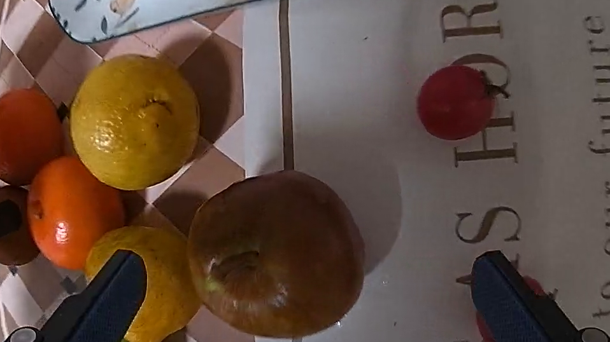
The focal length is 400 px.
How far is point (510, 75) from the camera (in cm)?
15.3
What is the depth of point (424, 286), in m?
0.16
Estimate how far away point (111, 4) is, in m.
0.21
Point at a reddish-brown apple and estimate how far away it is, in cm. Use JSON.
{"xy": [276, 244], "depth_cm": 12.2}
